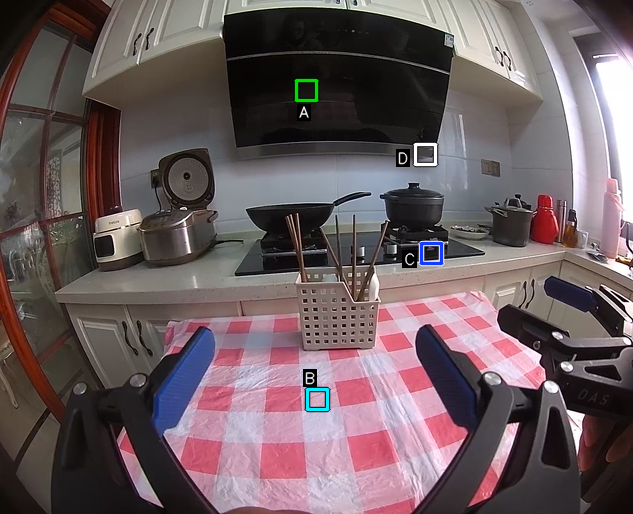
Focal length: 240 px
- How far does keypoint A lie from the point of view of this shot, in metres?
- 0.767 meters
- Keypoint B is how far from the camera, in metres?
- 0.336 meters
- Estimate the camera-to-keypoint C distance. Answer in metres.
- 0.723 meters
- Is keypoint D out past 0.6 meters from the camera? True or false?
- true
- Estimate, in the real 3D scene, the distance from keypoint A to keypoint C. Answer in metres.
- 0.746 meters
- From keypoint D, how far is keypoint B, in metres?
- 1.112 meters
